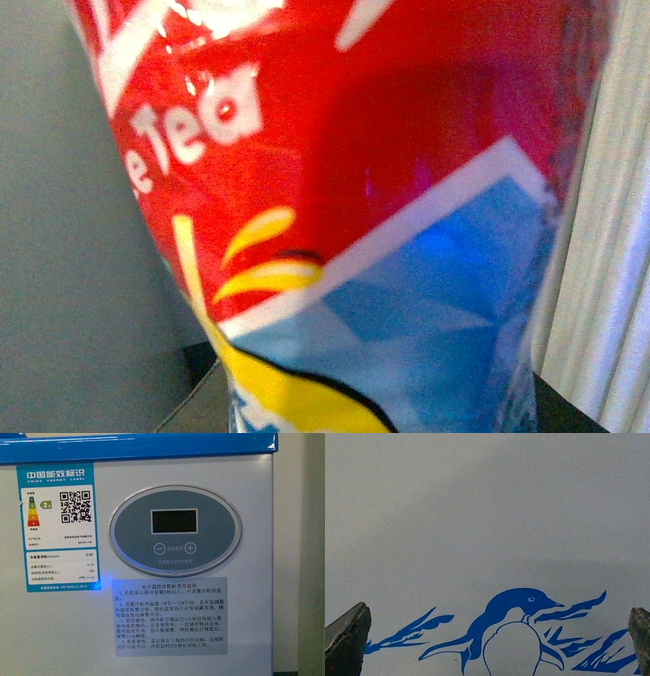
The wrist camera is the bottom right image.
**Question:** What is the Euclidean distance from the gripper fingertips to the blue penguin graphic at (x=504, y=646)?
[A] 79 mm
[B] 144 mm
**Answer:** [B] 144 mm

